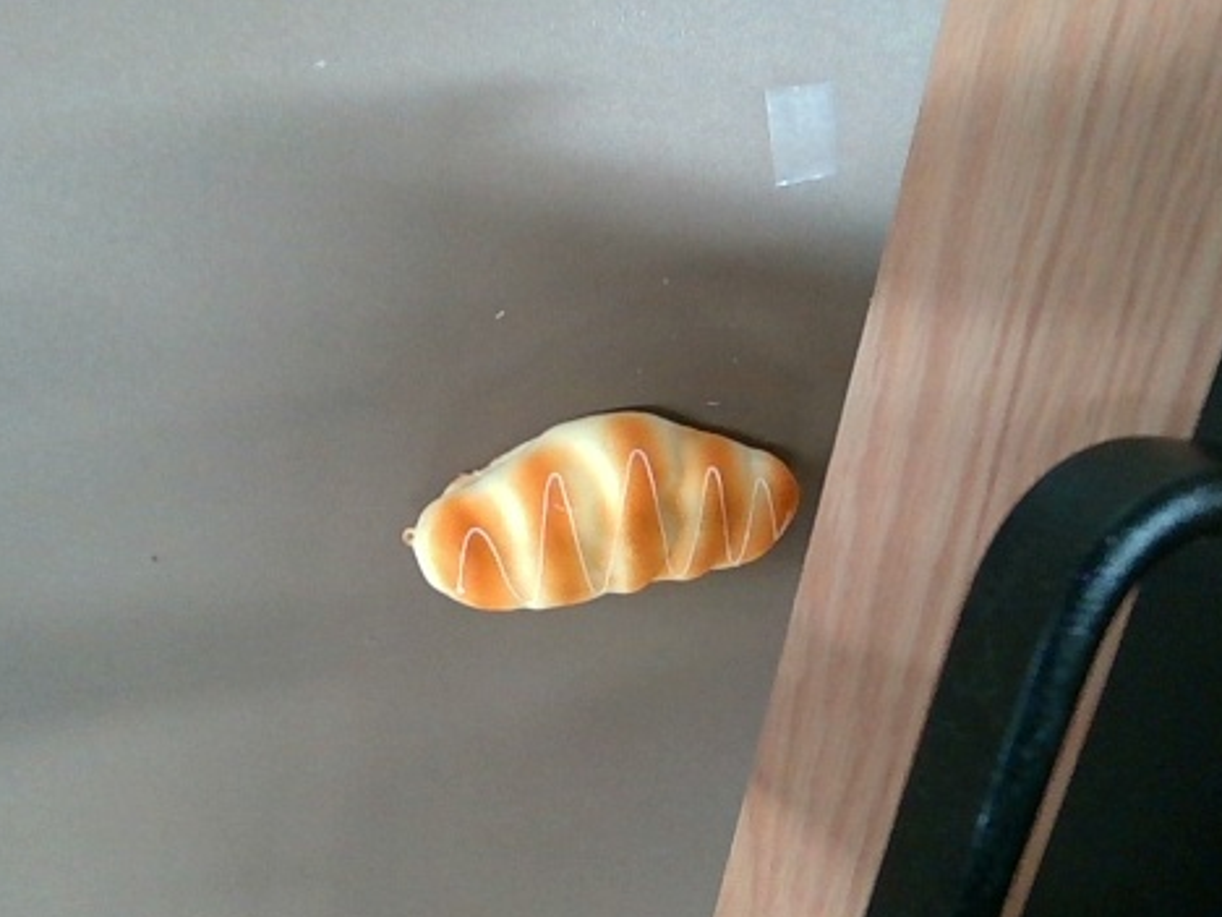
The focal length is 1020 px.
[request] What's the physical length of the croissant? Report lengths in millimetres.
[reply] ~132 mm
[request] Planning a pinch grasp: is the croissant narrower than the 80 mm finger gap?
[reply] yes
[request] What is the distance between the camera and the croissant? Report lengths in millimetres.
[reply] ~326 mm
